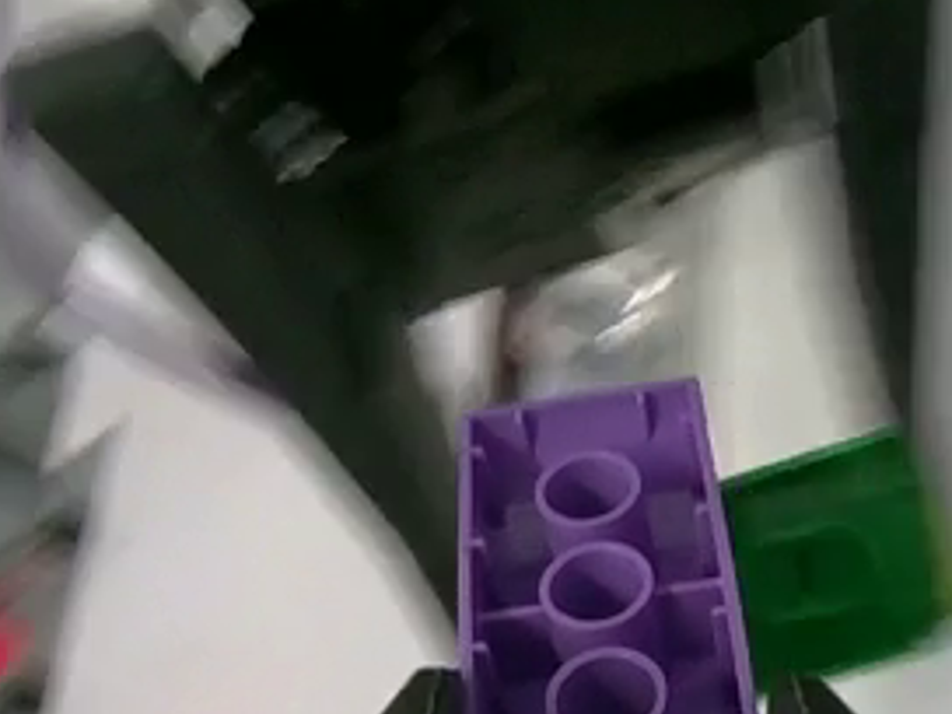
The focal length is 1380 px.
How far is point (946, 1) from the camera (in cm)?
16.7
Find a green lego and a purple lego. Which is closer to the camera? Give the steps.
Green lego: pixel (838, 554), depth ≈ 19.6 cm
Purple lego: pixel (603, 635), depth ≈ 14.8 cm
Depths: 14.8 < 19.6
Closer to the camera: purple lego
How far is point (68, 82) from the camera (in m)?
0.156
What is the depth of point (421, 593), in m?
0.209
